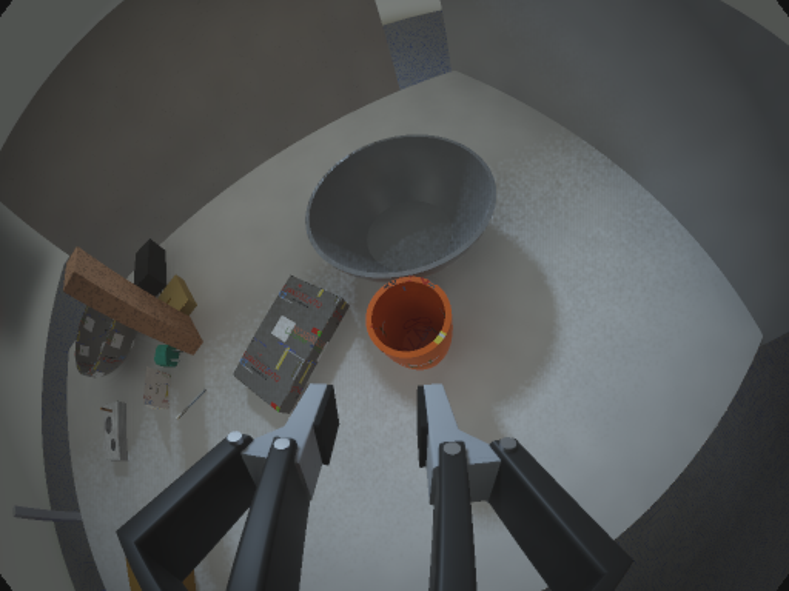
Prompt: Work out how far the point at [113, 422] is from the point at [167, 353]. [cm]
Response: 18

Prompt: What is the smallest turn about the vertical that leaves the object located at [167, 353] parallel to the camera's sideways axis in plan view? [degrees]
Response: 1

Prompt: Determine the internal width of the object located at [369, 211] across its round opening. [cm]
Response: 17

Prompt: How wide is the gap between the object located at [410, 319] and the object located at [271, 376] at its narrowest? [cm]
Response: 6

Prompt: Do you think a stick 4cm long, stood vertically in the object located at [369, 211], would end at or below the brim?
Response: Yes.

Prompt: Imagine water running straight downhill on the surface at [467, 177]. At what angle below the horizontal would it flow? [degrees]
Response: 62

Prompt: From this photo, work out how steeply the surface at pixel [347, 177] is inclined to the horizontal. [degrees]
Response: 66

